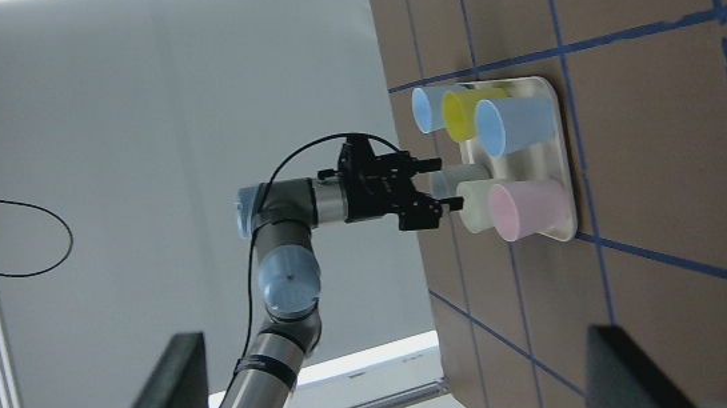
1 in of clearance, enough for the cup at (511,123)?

no

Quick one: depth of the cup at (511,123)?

Approximately 76.9 cm.

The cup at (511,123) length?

I'd say 9.7 cm.

